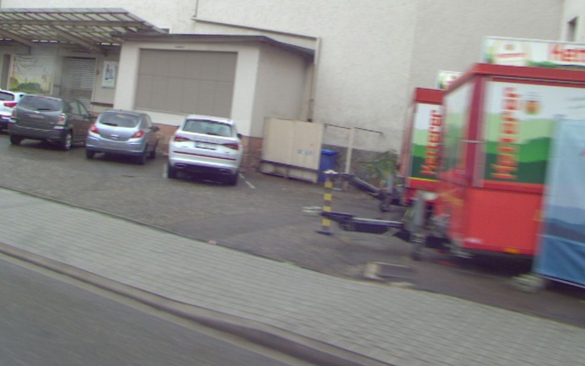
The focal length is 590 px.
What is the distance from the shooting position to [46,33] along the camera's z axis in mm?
27075

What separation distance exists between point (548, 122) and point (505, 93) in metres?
0.60

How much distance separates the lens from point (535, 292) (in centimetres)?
688

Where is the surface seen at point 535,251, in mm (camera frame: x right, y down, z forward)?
(2914, 779, 7143)

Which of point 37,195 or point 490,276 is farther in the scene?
point 37,195

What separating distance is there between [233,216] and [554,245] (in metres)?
5.39

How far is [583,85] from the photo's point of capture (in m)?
6.98

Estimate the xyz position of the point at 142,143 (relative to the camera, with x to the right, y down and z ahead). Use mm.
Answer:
(-4325, -1103, 16795)

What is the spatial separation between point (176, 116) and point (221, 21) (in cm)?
517

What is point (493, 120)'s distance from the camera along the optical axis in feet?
23.4

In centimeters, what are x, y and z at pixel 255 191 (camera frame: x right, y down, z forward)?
(-96, 20, 1517)

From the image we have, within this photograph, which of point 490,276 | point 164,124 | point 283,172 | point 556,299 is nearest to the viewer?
point 556,299

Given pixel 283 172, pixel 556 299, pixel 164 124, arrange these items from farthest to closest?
pixel 164 124 > pixel 283 172 > pixel 556 299

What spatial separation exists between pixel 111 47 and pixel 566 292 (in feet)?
78.7

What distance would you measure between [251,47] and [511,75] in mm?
13010

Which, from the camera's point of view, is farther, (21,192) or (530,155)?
(21,192)

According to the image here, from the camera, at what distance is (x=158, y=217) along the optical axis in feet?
31.4

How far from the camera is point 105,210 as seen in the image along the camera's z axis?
9782 millimetres

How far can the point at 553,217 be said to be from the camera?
274 inches

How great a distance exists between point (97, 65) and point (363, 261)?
23.6m

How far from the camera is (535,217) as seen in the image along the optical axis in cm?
713

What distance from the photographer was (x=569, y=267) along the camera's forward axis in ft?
22.3

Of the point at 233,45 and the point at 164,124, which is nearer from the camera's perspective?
the point at 233,45
